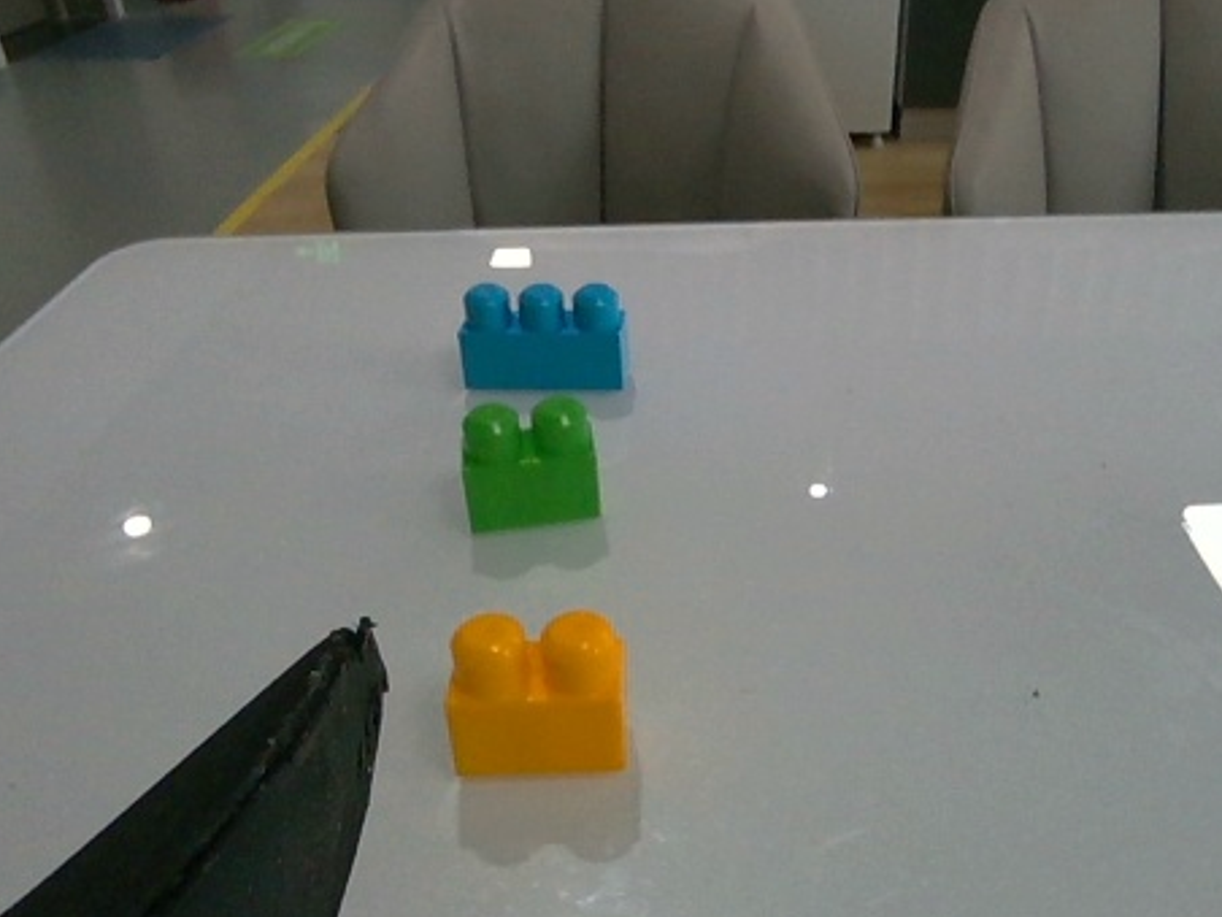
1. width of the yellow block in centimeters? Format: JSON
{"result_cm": 6.3}
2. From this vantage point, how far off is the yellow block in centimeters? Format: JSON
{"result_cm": 37.8}
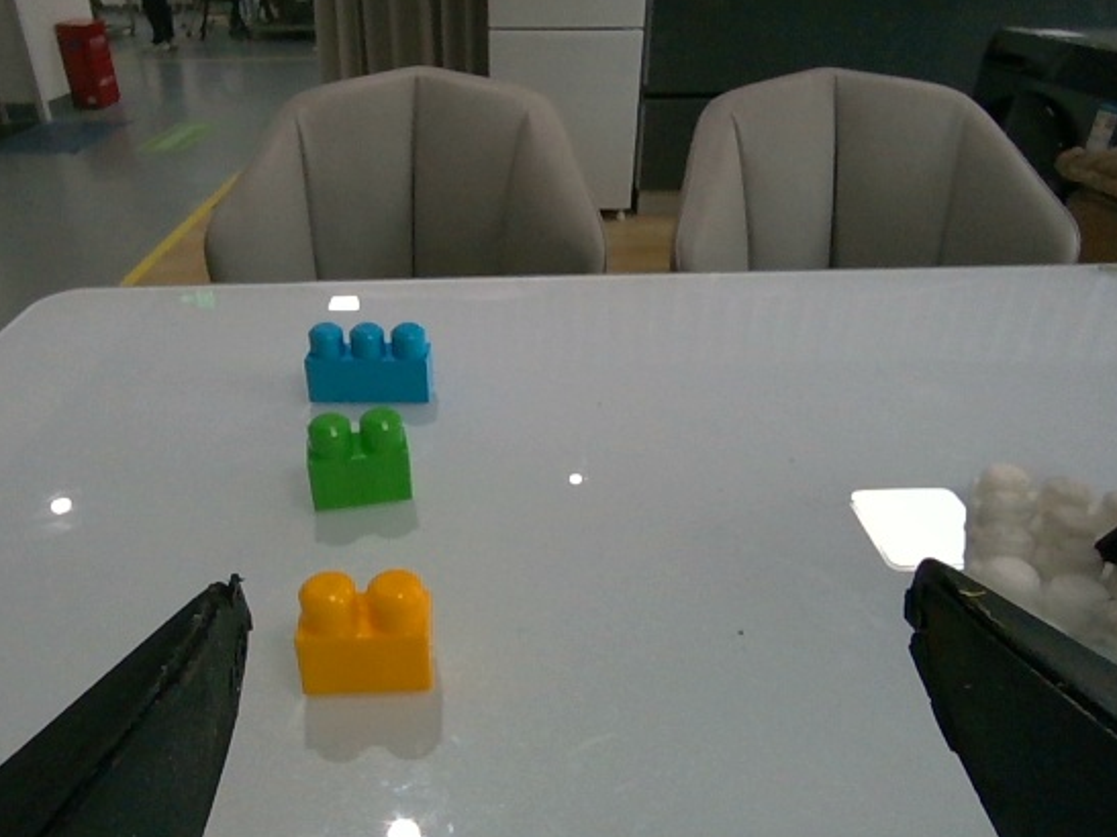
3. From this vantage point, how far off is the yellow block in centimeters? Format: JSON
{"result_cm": 37.8}
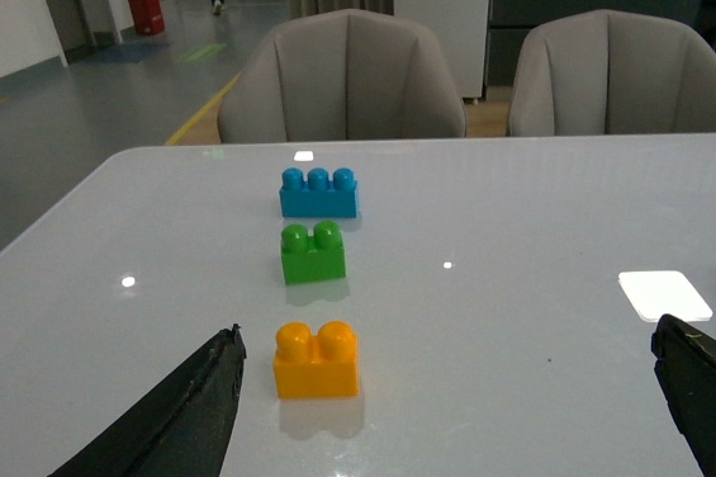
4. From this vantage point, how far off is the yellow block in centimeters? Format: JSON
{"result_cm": 37.8}
